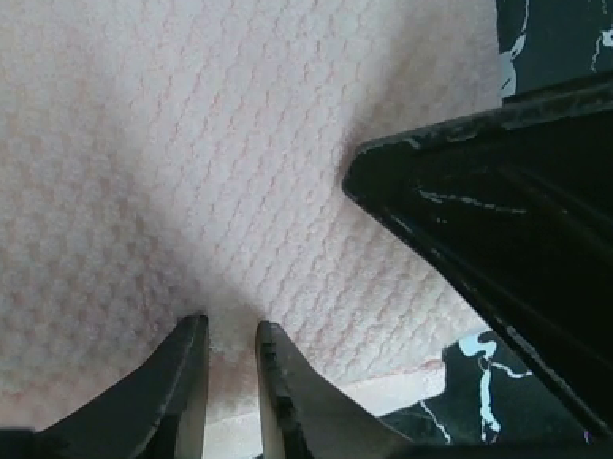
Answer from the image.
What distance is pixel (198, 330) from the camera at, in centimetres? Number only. 13.5
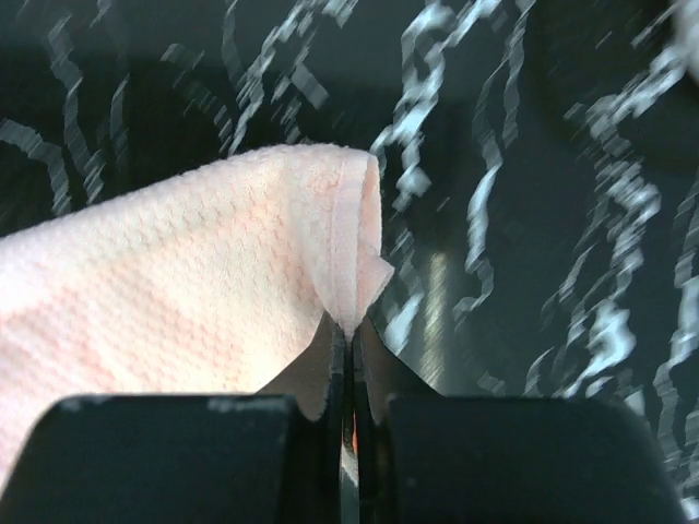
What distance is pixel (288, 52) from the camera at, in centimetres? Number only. 18.0
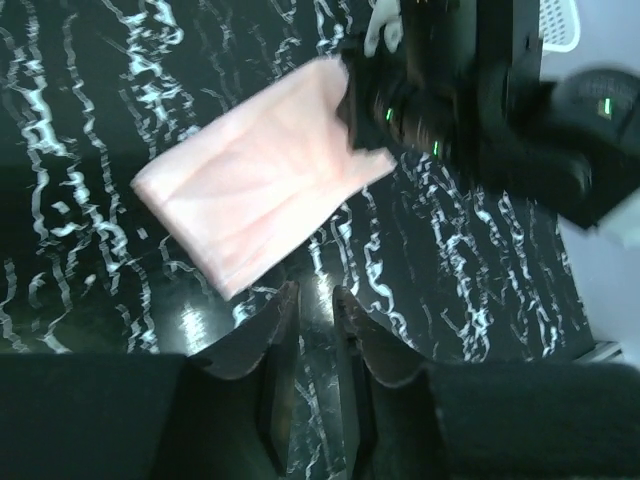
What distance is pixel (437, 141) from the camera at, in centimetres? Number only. 24.8
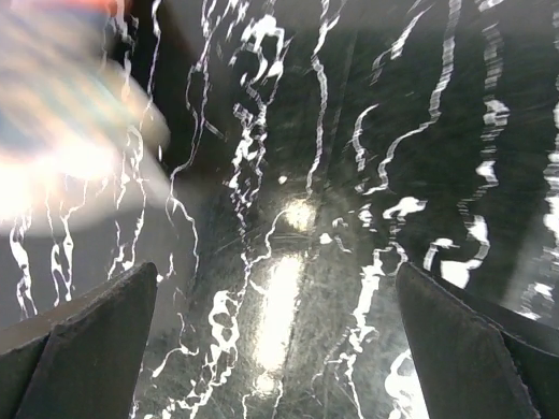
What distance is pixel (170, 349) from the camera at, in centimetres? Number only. 31.9
